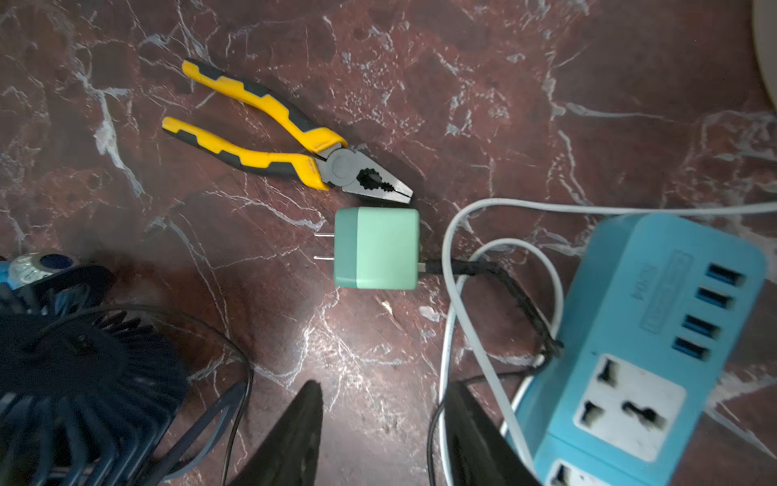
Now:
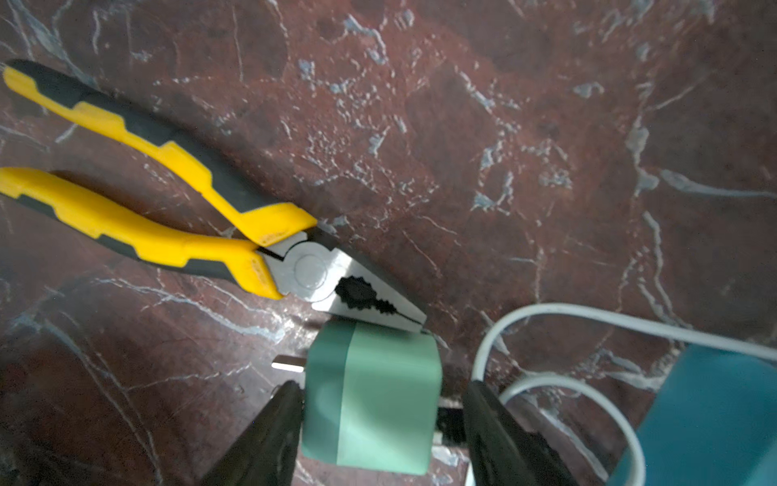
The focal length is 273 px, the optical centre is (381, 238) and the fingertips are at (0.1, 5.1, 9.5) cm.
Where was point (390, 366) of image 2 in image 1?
[387, 215]
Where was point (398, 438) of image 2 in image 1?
[395, 261]
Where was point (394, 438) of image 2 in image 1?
[392, 261]
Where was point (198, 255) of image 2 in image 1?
[276, 159]
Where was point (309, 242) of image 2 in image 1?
[342, 149]
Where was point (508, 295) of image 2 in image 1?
[471, 190]
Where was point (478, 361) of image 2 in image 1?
[449, 228]
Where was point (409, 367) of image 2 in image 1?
[399, 215]
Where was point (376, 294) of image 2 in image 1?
[381, 179]
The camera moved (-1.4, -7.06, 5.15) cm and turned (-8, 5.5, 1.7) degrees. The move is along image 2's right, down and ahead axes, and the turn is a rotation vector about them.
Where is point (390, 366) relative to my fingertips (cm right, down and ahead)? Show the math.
Same point in image 1: (387, 215)
Lens distortion: small
Without the rotation = (387, 215) rotated by (8, -5.5, -1.7) degrees = (359, 176)
Disparity in y = 176 − 366 = -190 px
Pixels from centre = 176 − 238 = -62 px
Depth = (focal length × move down − pixels from centre × move ahead) / disparity = (273 × (-7.06) − (-62) × 5.15) / (-190) = (-1927.38 − (-319.3)) / (-190) = -1608.08 / (-190) = 8.5 cm
Right of the camera ≈ 0.3 cm
Down from the camera ≈ 3.7 cm
From the fingertips = (right, down, depth) − fingertips = (0.3, 3.7, 8.5) − (0.1, 5.1, 9.5) = (0.2, -1.4, -1.0) cm
Would the fingertips close on that exact spot? maybe
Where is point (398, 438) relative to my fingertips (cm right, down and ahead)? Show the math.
Same point in image 1: (395, 261)
Lens distortion: small
Without the rotation = (395, 261) rotated by (8, -5.5, -1.7) degrees = (369, 223)
Disparity in y = 223 − 438 = -215 px
Pixels from centre = 223 − 238 = -15 px
Depth = (focal length × move down − pixels from centre × move ahead) / disparity = (273 × (-7.06) − (-15) × 5.15) / (-215) = (-1927.38 − (-77.25)) / (-215) = -1850.13 / (-215) = 8.6 cm
Right of the camera ≈ 0.5 cm
Down from the camera ≈ 5.9 cm
From the fingertips = (right, down, depth) − fingertips = (0.5, 5.9, 8.6) − (0.1, 5.1, 9.5) = (0.4, 0.8, -0.9) cm
Would the fingertips close on that exact spot? yes
